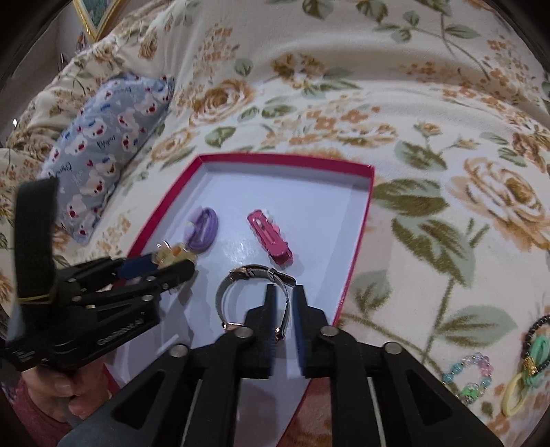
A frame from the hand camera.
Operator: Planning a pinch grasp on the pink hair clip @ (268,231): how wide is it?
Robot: 0.7in
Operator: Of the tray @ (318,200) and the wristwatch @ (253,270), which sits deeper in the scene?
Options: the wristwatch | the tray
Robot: the tray
